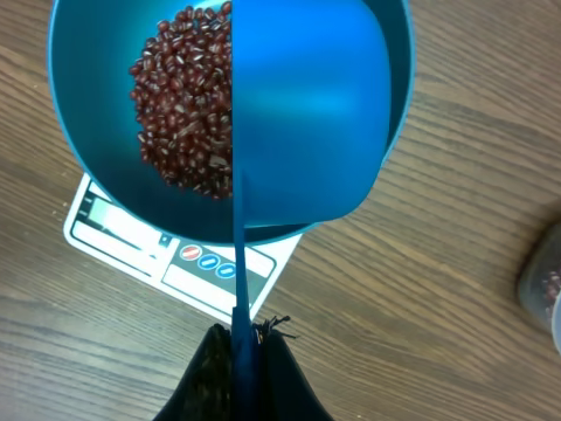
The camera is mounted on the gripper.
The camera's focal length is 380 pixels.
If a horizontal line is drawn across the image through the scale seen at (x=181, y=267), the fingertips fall below it.
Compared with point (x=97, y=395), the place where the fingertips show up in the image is higher.
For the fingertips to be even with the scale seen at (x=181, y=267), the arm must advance 15.8 centimetres.
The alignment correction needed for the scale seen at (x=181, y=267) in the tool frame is 5.4 centimetres left and 8.0 centimetres down.
